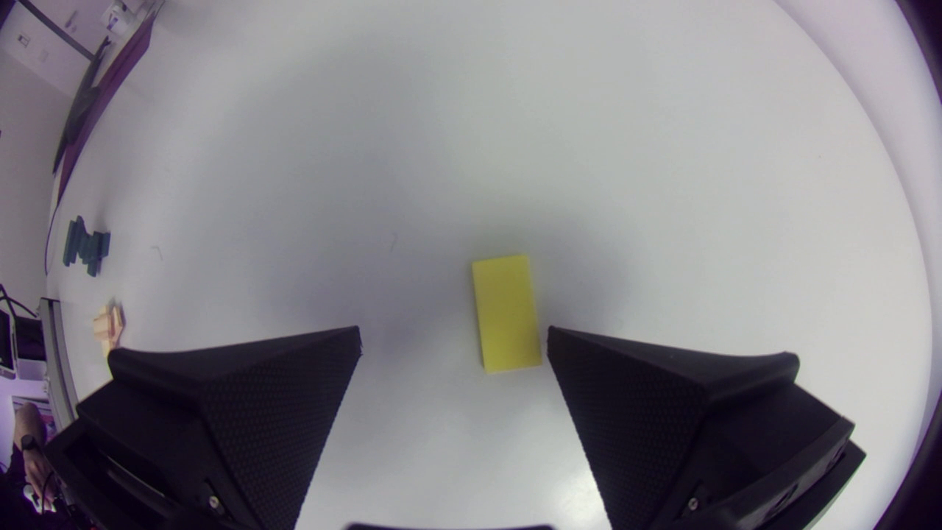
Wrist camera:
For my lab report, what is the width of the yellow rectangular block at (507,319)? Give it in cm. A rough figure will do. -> About 2 cm, judging by the image.
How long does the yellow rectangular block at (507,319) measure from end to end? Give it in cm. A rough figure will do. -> 4 cm.
